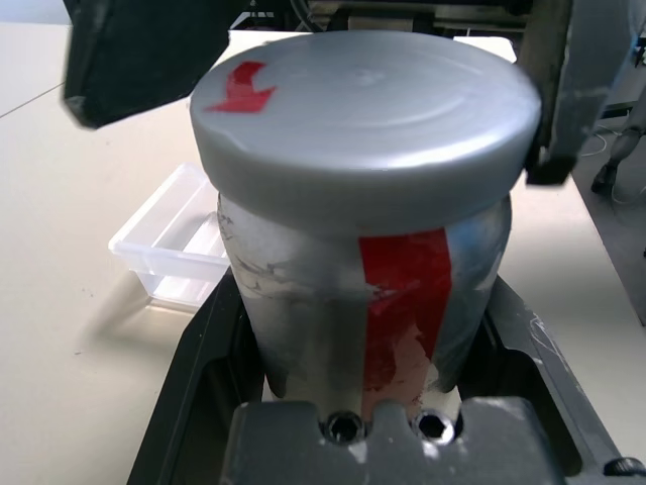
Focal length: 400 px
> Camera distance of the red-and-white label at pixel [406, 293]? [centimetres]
The distance between the lens and the red-and-white label at pixel [406, 293] is 6.4 cm.
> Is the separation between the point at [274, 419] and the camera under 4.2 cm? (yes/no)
no
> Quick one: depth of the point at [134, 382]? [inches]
The distance from the camera to the point at [134, 382] is 7.7 in.
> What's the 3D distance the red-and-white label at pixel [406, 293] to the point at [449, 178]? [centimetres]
As the crow flies, the red-and-white label at pixel [406, 293] to the point at [449, 178] is 2.1 cm.
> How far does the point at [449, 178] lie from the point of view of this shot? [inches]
The range from the camera to the point at [449, 178] is 2.0 in.
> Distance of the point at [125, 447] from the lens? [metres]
The estimated depth of the point at [125, 447] from the camera is 0.173 m.
